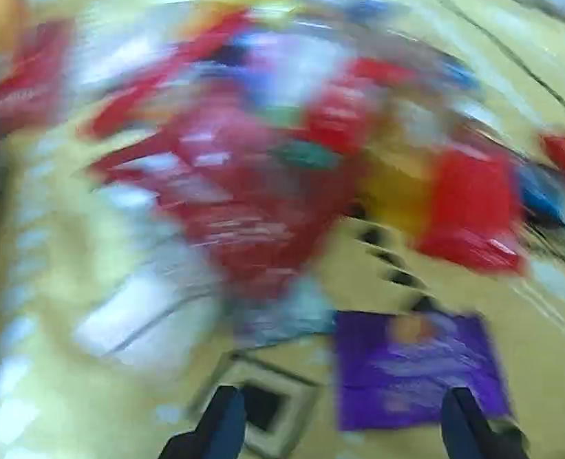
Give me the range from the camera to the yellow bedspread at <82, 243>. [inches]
7.4 inches.
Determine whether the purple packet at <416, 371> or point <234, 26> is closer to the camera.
Pretty sure it's the purple packet at <416, 371>.
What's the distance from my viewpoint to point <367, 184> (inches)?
It's 9.3 inches away.
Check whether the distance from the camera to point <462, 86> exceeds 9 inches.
yes
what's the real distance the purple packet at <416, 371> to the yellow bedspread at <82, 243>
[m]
About 0.163 meters, straight-line.
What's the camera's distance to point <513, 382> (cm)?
It's roughly 16.2 centimeters from the lens.
